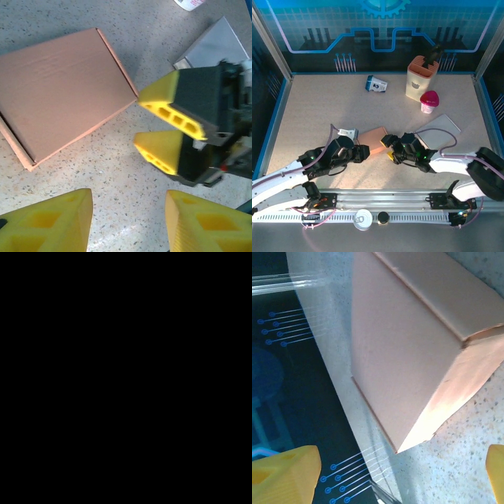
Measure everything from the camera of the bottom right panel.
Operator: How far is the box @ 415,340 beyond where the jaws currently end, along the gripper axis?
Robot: Around 30 millimetres to go.
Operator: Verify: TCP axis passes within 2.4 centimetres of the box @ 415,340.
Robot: no
